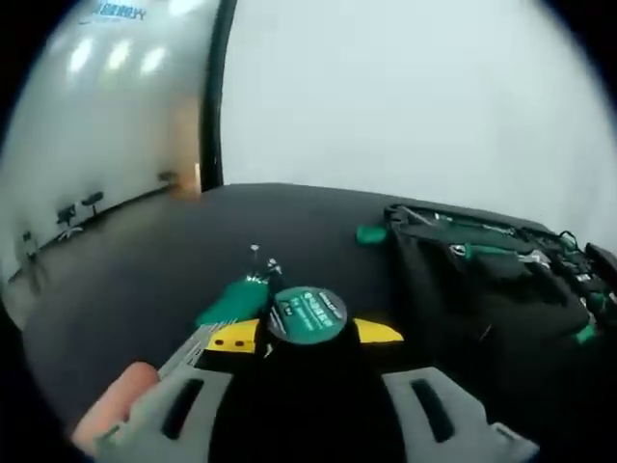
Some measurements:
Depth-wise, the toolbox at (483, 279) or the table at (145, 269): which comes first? Should be the toolbox.
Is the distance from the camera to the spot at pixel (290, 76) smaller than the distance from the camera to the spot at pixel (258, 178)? Yes.
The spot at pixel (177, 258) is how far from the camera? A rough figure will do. Roughly 19 centimeters from the viewpoint.
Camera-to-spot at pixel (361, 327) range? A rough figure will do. 10 centimeters or so.
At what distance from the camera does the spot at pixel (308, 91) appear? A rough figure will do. 46 centimeters from the camera.
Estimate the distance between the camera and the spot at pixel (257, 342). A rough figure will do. Depth: 9 centimeters.
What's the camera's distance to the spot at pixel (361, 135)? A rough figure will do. I'd say 48 centimeters.
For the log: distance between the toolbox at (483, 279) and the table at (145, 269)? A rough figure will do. Around 32 centimeters, point to point.
